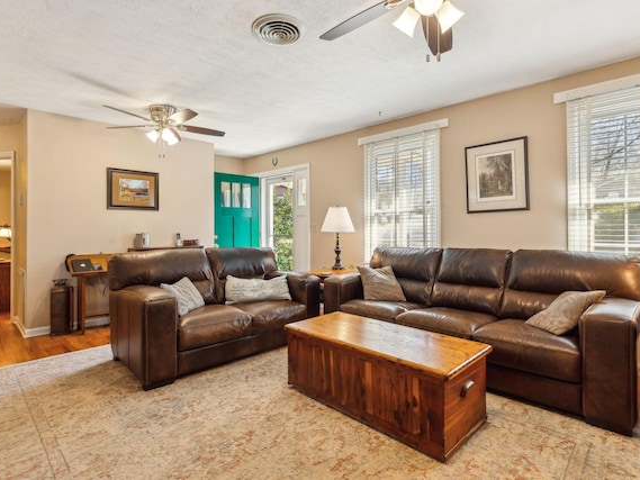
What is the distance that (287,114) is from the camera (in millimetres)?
4185

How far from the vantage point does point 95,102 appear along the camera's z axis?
3.75 meters

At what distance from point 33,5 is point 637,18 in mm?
3799

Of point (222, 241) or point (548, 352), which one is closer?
point (548, 352)

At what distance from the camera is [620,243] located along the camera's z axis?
2909 millimetres

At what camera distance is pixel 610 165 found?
2.94 m

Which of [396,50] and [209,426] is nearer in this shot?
[209,426]

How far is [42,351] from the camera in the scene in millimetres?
3477

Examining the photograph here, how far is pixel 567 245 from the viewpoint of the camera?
3155 millimetres

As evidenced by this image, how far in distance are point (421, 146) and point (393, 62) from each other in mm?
1439

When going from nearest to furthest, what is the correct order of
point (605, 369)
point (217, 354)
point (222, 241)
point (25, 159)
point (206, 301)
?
point (605, 369) → point (217, 354) → point (206, 301) → point (25, 159) → point (222, 241)

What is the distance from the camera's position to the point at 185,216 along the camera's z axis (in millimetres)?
5232

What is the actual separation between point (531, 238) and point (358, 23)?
2653mm

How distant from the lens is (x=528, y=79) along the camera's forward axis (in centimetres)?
322

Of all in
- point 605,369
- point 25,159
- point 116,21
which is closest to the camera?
point 605,369

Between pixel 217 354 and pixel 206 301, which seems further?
pixel 206 301

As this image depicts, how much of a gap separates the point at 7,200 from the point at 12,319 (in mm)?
3187

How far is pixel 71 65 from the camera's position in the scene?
2902mm

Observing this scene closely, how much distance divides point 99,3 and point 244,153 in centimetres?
420

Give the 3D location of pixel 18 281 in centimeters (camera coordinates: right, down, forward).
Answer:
(-365, 50, 434)

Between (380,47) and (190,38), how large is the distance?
1379 millimetres

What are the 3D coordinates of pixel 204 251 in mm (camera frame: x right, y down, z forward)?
(-1196, 115, 3672)

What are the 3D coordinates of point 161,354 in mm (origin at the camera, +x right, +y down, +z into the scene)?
(-1133, 819, 2544)
